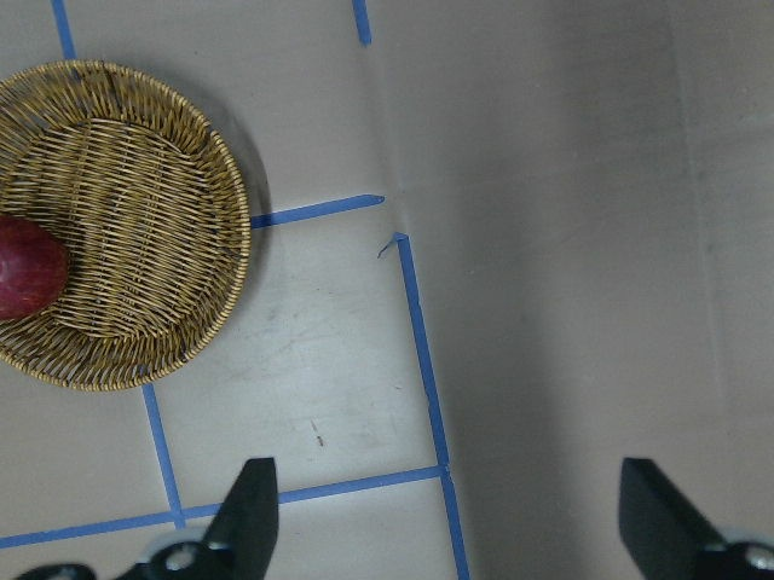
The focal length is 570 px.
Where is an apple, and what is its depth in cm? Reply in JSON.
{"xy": [33, 259], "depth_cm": 41.1}
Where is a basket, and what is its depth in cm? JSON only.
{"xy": [111, 160], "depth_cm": 45.3}
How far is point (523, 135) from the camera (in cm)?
44.9
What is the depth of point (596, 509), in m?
0.491
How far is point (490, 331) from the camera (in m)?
0.471
